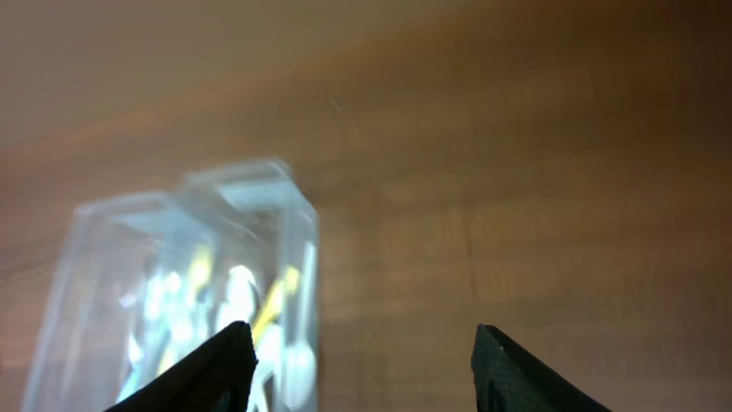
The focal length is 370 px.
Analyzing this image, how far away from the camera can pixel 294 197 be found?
0.434m

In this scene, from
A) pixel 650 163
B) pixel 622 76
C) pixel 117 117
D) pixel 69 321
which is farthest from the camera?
pixel 117 117

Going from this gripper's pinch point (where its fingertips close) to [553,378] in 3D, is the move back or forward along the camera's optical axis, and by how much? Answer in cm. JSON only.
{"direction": "back", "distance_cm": 2.9}

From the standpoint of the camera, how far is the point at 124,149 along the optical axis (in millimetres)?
577

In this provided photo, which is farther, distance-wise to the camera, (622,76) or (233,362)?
(622,76)

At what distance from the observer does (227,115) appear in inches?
21.49

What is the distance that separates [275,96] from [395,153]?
209 millimetres

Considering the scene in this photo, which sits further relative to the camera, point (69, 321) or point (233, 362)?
point (69, 321)

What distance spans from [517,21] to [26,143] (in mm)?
820

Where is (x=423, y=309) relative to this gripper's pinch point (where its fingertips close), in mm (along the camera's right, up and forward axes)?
(62, -70, 278)

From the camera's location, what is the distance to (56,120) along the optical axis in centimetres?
61.0

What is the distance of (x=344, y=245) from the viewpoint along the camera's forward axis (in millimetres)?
421

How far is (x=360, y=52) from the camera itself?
1.713ft

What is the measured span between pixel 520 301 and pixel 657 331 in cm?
11.0

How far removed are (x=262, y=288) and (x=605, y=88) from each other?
44.6 centimetres

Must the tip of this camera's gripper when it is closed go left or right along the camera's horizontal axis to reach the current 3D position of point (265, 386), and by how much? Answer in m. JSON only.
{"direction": "left", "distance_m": 0.098}

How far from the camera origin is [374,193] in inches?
17.12

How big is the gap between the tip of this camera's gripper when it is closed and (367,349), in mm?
299

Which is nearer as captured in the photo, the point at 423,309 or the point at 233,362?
the point at 233,362

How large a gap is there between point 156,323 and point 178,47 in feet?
1.201

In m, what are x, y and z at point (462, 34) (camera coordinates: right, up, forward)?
(0.132, 0.224, 0.486)

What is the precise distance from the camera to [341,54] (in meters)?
0.530

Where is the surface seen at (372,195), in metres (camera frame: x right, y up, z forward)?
(0.011, 0.012, 0.435)

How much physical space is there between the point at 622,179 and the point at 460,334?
0.225 m

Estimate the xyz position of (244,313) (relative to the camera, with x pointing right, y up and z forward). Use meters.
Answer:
(-0.131, -0.119, 0.409)

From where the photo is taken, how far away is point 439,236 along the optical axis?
396mm

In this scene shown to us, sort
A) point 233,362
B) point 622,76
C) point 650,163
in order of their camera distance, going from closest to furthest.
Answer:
1. point 233,362
2. point 650,163
3. point 622,76
